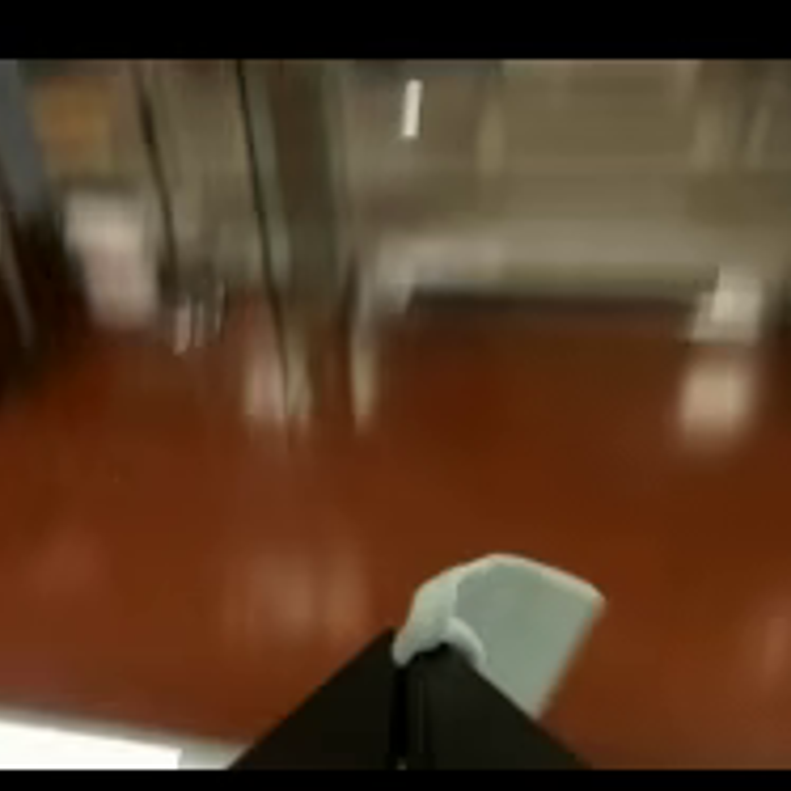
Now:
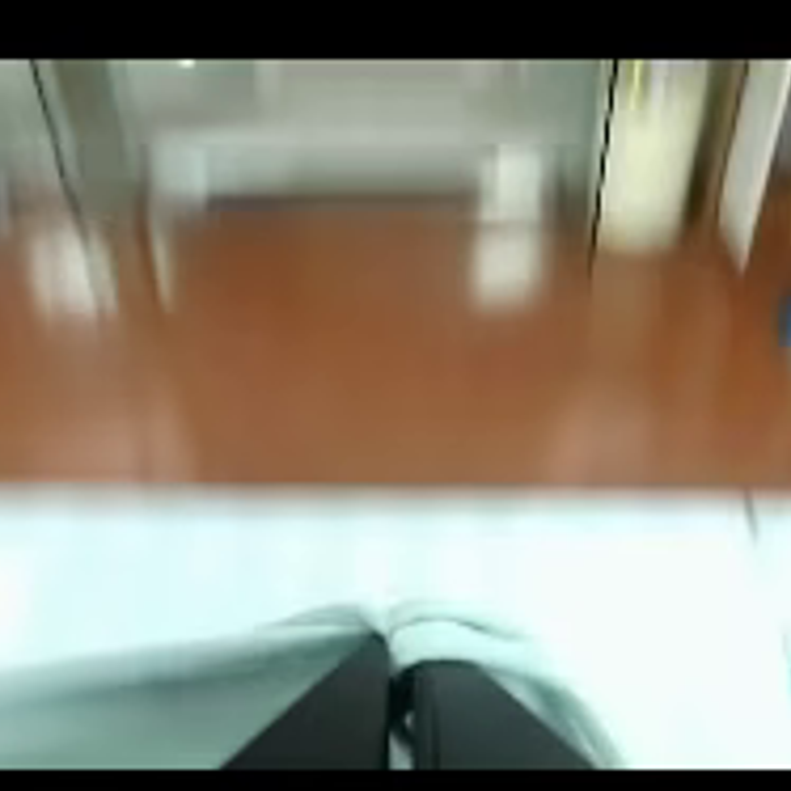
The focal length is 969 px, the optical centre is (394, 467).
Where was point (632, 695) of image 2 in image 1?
out of view
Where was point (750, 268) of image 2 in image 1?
out of view
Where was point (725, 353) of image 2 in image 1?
out of view
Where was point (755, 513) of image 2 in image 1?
out of view
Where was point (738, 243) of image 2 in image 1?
out of view
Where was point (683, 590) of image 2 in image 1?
out of view
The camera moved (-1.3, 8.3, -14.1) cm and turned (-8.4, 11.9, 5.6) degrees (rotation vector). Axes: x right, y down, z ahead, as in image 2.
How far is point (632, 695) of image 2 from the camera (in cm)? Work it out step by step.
Match in image 1: out of view, so can't triangulate
Depth by eye ≈ 78.6 cm
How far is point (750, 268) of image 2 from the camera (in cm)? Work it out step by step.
Match in image 1: out of view, so can't triangulate
Depth by eye ≈ 123.7 cm
